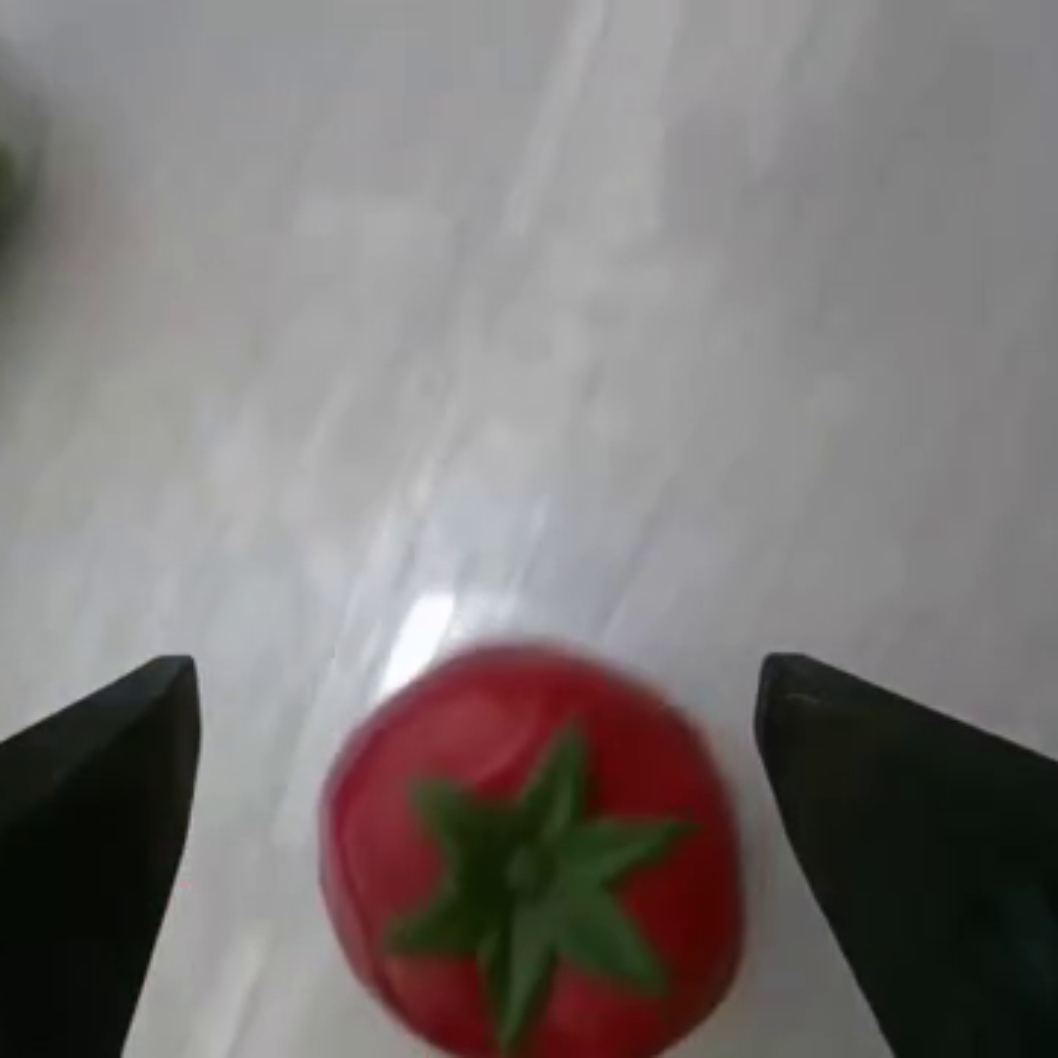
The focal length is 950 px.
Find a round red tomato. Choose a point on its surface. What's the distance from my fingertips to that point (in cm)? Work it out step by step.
Where the fingertips would meet: at (479, 704), depth ≈ 11.0 cm
Round red tomato: at (530, 827), depth ≈ 15.0 cm
Forward = object depth - fingertip depth = 15.0 - 11.0 = 4.0 cm
Right of the fingertips ≈ 1.2 cm
Down from the fingertips ≈ 2.7 cm
Total distance = √(forward² + right² + down²) = √(4.0² + 1.2² + 2.7²) = 5.0 cm
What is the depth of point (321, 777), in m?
0.219
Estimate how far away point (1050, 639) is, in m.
0.194
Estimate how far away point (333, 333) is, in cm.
24.3
